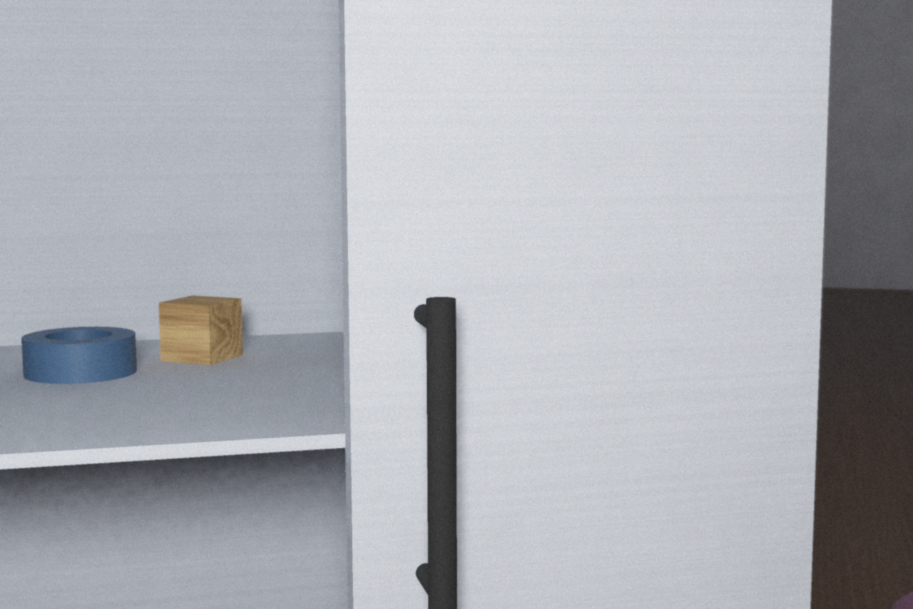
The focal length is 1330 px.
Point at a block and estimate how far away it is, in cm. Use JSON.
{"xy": [200, 329], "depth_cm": 67.6}
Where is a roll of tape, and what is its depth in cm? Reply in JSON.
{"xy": [78, 356], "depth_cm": 62.9}
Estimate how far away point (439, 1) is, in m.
0.50
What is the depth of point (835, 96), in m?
3.27
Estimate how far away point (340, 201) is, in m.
0.77
